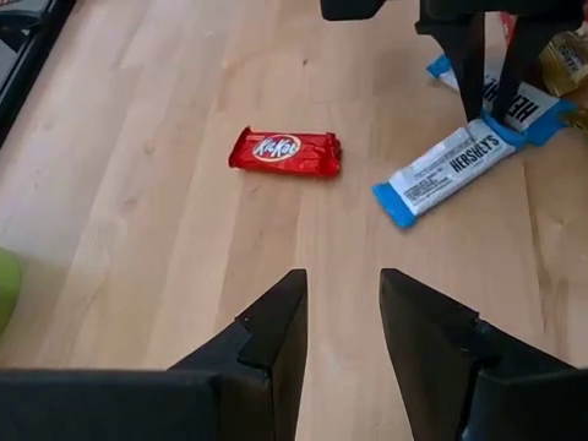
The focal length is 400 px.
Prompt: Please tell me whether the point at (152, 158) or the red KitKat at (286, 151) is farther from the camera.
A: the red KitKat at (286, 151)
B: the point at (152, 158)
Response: B

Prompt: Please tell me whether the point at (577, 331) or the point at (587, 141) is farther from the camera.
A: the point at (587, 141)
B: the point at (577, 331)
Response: A

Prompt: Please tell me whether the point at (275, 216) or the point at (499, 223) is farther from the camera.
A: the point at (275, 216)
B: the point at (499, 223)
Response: A

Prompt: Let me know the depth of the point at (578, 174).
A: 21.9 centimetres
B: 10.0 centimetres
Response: A

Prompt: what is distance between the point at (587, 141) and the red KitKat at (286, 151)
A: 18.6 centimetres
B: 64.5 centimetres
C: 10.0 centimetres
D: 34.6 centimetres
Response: A

